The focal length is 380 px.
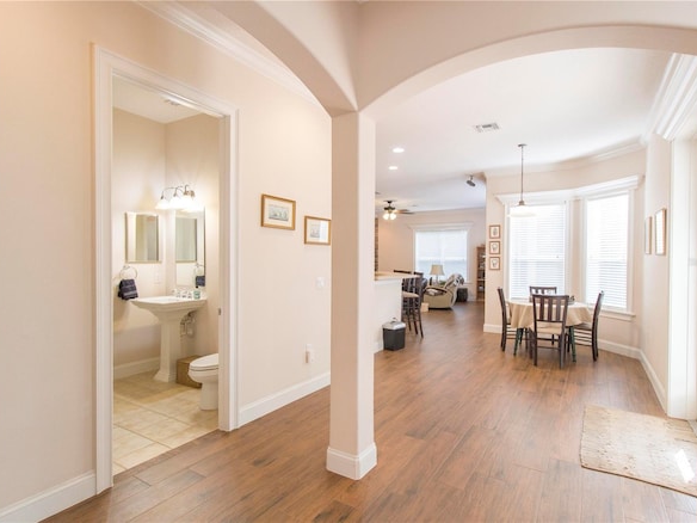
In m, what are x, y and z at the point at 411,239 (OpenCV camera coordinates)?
(2.07, -0.73, 12.55)

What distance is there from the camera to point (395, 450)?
8.58 ft

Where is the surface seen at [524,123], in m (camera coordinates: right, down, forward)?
(2.01, -1.57, 4.33)

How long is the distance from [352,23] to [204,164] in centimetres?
243

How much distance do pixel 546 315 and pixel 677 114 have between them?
2584 millimetres

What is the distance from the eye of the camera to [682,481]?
7.46 feet

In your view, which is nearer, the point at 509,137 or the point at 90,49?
the point at 90,49

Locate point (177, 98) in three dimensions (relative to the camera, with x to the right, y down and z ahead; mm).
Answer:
(-1160, -1103, 2580)

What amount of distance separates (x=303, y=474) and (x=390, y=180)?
6.09 metres

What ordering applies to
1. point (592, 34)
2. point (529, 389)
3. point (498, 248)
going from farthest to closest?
1. point (498, 248)
2. point (529, 389)
3. point (592, 34)

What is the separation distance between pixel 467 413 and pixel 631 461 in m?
1.14

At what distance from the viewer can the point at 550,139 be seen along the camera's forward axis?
193 inches

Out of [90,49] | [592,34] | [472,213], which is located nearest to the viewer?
[592,34]

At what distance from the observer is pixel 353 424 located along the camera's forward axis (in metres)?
2.28

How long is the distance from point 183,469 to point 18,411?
95 centimetres

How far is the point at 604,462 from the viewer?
2.48 meters

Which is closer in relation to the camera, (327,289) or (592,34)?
(592,34)

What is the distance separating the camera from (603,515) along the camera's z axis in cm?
199

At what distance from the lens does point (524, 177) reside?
6.40 meters

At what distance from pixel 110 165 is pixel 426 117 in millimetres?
3137

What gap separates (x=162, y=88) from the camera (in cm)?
245

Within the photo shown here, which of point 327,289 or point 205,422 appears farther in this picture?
point 327,289

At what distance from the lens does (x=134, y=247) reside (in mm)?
4215
